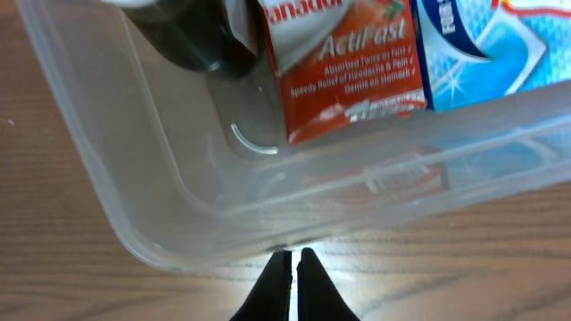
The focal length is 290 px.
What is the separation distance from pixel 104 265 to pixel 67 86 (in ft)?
0.390

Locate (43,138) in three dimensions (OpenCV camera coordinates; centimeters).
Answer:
(-15.5, -1.4, 18.2)

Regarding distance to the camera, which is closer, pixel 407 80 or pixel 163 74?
pixel 407 80

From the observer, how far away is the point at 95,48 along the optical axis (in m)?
0.171

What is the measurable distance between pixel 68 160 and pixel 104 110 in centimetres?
4.2

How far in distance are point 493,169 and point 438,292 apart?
0.086 metres

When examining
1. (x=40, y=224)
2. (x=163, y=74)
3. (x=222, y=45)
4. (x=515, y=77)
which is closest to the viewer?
(x=222, y=45)

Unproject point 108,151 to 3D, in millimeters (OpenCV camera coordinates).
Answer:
(-114, -6, 183)

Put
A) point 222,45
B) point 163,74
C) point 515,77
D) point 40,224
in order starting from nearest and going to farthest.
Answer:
point 222,45, point 515,77, point 163,74, point 40,224

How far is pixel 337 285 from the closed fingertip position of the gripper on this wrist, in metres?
0.112

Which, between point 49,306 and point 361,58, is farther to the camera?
point 49,306

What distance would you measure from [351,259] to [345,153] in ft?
0.228

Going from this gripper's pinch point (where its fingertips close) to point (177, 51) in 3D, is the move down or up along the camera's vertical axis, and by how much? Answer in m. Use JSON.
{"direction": "up", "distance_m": 0.074}

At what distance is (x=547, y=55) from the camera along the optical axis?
13.1 cm

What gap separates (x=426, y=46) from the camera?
13.3cm

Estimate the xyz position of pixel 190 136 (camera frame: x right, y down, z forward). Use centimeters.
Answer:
(-5.9, -1.5, 17.8)

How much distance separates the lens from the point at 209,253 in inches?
7.54

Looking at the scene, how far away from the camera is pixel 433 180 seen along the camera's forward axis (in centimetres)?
17.7

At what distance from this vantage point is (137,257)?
193 millimetres

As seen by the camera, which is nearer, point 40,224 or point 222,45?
point 222,45

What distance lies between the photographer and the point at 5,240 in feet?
0.643

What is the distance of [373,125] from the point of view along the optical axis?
0.170m

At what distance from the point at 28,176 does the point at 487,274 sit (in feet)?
1.000

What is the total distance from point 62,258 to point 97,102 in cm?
11.0

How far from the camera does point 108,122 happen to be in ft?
0.590

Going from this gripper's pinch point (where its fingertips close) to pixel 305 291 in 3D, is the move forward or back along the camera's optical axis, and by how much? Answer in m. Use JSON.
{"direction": "back", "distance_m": 0.028}

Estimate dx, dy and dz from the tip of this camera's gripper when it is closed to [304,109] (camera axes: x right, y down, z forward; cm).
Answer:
(0.9, -5.8, 3.8)
